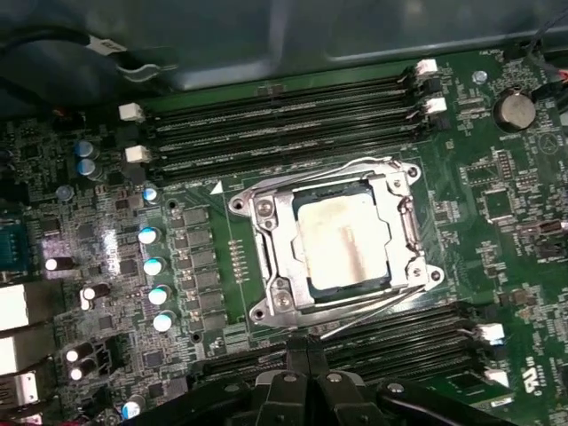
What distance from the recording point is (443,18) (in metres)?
0.164

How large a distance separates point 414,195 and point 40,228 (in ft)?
0.621

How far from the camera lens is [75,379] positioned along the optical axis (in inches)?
6.03

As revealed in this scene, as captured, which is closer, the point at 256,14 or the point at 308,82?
the point at 256,14

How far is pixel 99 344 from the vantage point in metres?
0.158

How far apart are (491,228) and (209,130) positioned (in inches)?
6.29

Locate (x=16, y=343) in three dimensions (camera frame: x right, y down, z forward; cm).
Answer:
(-10.6, 5.1, 13.9)

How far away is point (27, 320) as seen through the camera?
0.138 m

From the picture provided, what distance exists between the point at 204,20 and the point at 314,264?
116 millimetres

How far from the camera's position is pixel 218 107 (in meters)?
0.179

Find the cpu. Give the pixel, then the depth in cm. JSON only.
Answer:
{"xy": [342, 240], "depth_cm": 17.4}

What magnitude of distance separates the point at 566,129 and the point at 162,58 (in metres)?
0.235

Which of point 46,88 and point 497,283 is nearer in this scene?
point 46,88

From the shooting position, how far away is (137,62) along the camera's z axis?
0.508 feet

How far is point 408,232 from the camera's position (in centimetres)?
18.0

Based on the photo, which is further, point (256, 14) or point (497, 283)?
point (497, 283)

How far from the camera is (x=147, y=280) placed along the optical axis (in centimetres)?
17.1

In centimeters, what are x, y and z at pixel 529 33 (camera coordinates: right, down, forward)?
(13.8, -10.3, 19.5)
